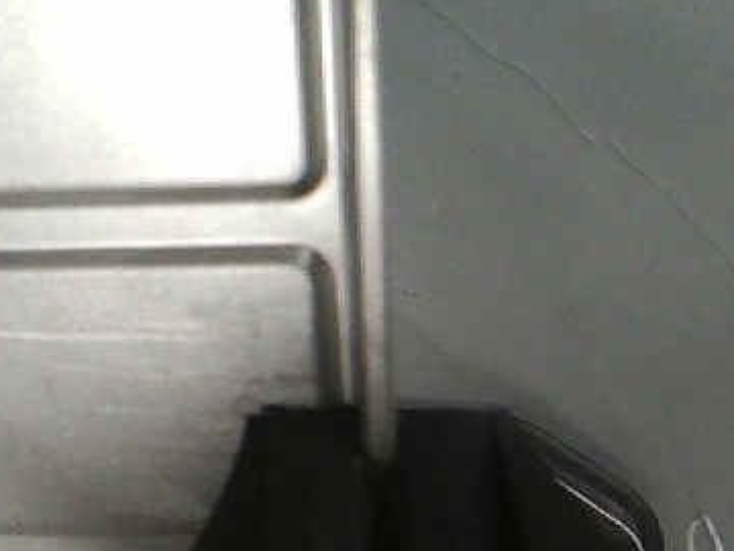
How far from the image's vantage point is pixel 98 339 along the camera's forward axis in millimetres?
121

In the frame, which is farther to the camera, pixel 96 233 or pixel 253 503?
pixel 96 233

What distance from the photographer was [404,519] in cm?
9.3

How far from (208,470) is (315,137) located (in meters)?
0.044

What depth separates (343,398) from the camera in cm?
11.4

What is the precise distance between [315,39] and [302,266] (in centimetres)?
2.5

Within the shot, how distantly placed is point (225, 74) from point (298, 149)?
0.011 m

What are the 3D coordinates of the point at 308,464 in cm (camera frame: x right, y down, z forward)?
(-0.5, 1.7, 9.5)

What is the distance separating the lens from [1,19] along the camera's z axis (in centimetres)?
10.9

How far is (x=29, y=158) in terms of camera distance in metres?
0.113

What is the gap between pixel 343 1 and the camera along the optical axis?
4.05 inches

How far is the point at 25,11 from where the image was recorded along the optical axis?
4.29 inches

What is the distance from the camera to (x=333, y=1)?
0.103 meters

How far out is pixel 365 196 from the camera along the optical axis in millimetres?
108

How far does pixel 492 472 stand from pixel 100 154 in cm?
5.5

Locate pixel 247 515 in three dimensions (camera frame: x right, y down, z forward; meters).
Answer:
(-0.010, 0.021, 0.089)

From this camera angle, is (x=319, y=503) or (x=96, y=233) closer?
(x=319, y=503)

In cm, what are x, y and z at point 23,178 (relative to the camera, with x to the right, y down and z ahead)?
(-3.9, -1.1, 11.4)

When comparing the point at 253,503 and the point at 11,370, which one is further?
the point at 11,370

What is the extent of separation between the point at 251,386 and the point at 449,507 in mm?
34

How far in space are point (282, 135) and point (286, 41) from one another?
0.010m
